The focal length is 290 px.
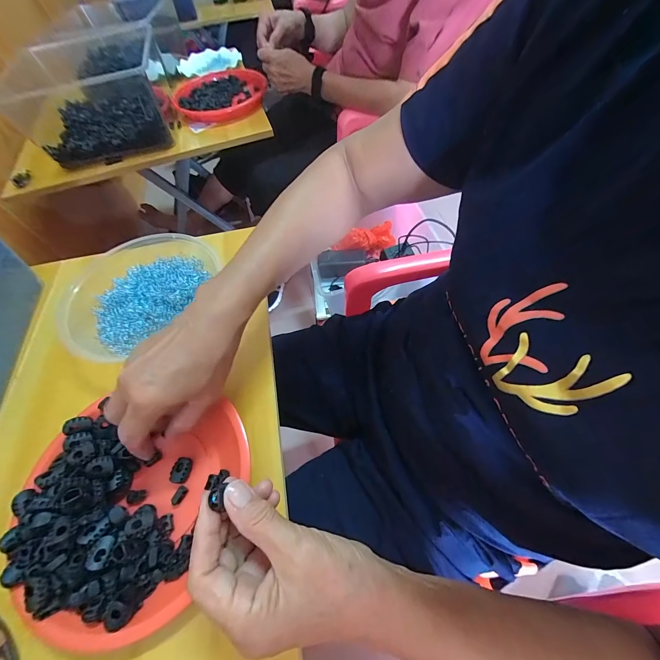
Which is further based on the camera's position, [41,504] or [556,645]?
[41,504]

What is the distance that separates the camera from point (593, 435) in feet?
0.546

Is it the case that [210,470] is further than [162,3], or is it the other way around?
[162,3]

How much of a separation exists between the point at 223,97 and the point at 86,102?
34.0 centimetres

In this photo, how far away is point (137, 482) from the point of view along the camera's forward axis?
10.73 inches

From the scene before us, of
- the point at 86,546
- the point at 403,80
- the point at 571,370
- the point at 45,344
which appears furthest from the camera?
the point at 403,80

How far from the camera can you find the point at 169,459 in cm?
28.3

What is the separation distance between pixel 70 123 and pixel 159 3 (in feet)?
2.455

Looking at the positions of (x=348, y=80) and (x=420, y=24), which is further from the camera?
(x=348, y=80)

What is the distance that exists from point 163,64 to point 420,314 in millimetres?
1068

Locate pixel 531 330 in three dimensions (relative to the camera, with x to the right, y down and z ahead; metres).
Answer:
(0.137, 0.000, 0.197)

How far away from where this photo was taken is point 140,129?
61.9 cm

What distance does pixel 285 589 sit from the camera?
0.546ft

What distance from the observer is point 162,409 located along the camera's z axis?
223 millimetres

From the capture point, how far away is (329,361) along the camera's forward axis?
415mm

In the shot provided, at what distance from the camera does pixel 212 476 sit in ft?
0.887

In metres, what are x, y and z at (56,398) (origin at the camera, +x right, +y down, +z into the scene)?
(-0.409, 0.102, 0.435)

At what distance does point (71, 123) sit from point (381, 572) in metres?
1.056

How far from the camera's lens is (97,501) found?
24.6cm

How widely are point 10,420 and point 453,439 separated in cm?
57.6

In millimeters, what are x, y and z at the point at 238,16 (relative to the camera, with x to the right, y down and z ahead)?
(-369, -1260, 1172)

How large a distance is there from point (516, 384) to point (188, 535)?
0.946 ft

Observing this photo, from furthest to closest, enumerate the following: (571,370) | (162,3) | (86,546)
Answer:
1. (162,3)
2. (86,546)
3. (571,370)
